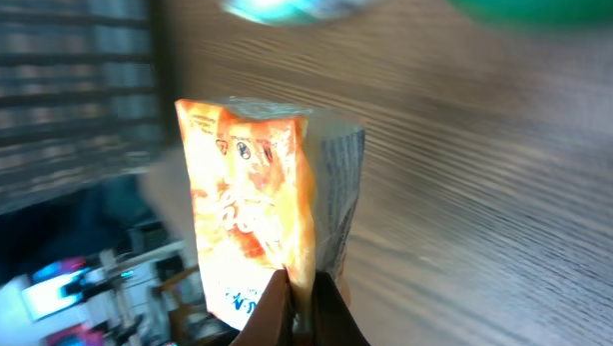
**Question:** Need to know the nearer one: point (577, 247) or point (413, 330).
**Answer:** Point (577, 247)

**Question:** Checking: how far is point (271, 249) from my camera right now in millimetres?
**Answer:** 94 millimeters

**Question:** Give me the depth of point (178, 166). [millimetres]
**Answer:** 500 millimeters

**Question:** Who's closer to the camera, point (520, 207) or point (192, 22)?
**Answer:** Point (520, 207)

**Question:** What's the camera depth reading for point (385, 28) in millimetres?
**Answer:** 170 millimeters

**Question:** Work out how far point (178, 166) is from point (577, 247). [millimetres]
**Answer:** 483 millimeters

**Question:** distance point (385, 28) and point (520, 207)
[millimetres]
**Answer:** 109 millimeters

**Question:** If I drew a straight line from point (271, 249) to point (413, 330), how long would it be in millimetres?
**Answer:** 156 millimeters

